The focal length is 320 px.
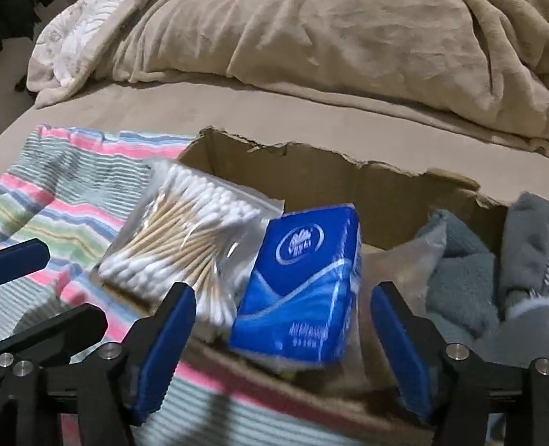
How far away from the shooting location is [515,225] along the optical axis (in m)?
0.13

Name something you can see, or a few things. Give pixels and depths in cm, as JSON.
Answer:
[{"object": "rumpled tan blanket", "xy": [393, 3], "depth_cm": 28.2}, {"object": "striped towel", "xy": [40, 183], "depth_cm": 28.9}, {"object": "blue tissue pack", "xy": [303, 283], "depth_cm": 13.7}]

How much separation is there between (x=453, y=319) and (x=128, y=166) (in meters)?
0.30

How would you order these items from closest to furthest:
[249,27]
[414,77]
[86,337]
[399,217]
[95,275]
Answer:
[86,337], [95,275], [399,217], [414,77], [249,27]

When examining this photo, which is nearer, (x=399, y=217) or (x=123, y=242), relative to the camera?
(x=123, y=242)

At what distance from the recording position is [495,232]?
6.09 inches

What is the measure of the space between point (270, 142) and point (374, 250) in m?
0.18

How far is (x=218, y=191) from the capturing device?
166 mm

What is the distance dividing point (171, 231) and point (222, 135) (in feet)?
0.28

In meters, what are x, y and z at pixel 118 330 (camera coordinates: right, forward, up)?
(-0.108, 0.199, -0.076)

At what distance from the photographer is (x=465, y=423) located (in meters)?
0.05

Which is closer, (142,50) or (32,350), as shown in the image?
(32,350)

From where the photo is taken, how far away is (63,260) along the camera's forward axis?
0.24 meters

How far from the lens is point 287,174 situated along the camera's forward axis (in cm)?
20.6

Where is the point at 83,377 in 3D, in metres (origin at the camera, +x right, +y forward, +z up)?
(-0.049, 0.066, -0.040)

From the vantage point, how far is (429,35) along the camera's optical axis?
280 mm

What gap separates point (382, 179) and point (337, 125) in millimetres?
195

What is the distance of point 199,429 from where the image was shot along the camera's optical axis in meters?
0.15
